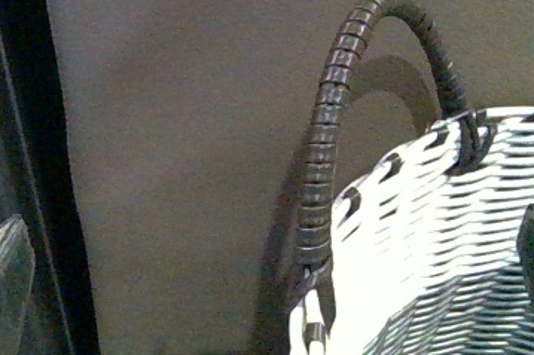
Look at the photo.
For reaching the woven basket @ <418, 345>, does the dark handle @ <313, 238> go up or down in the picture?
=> down
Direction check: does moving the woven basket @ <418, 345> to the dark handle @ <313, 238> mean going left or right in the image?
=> left
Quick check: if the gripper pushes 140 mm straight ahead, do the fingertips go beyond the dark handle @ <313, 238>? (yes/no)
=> Yes
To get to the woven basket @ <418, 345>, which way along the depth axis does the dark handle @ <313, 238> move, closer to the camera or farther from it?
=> farther
